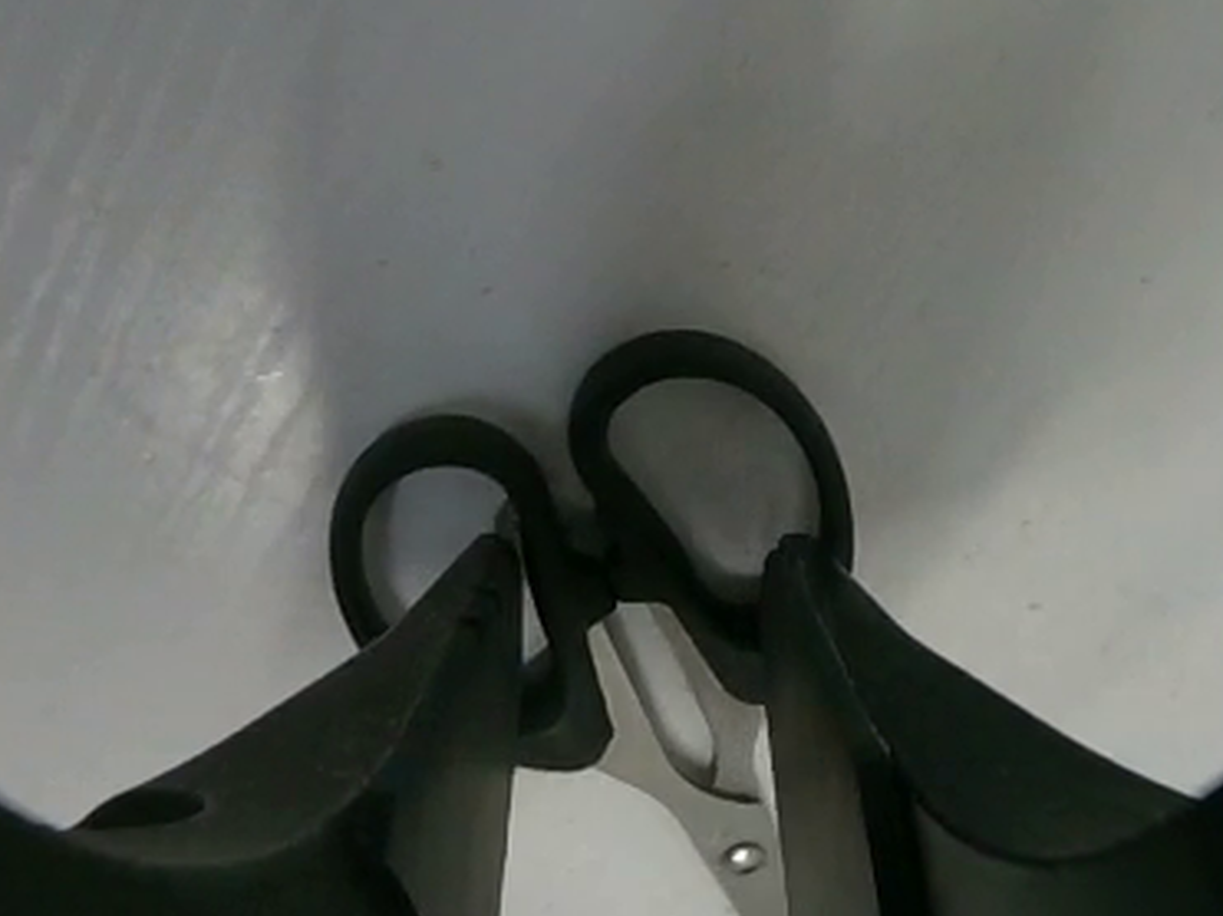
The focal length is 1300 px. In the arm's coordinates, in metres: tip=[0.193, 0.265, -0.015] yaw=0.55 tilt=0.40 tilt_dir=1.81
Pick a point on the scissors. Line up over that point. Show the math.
Scissors: pixel (608, 558)
Where the gripper would land: (638, 574)
Gap right in the picture ≈ -0.003 m
Gap up in the picture ≈ 0.002 m
Picture right, in the arm's axes = (cos(yaw), sin(yaw)) = (cos(0.55), sin(0.55)) = (0.853, 0.523)
Picture up, in the arm's axes = (-sin(yaw), cos(yaw)) = (-0.523, 0.853)
Move = gap right × picture right + gap up × picture up = -0.003 × (0.853, 0.523) + 0.002 × (-0.523, 0.853) = (-0.004, 0.000) m
New position = tip + move = (0.193, 0.265) + (-0.004, 0.000) = (0.189, 0.265) m
Distance to move = √((-0.004)² + 0.000²) = 0.004 m
Lined up already (within 0.02 m)? 0.004 < 0.02, so yes
